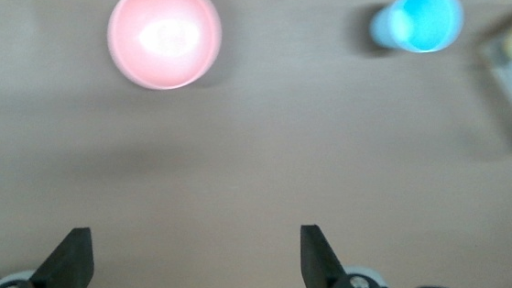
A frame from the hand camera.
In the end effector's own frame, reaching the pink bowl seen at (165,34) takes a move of 62 millimetres left, 113 millimetres up and 336 millimetres forward.
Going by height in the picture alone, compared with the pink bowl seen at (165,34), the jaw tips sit lower.
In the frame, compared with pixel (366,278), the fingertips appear higher.
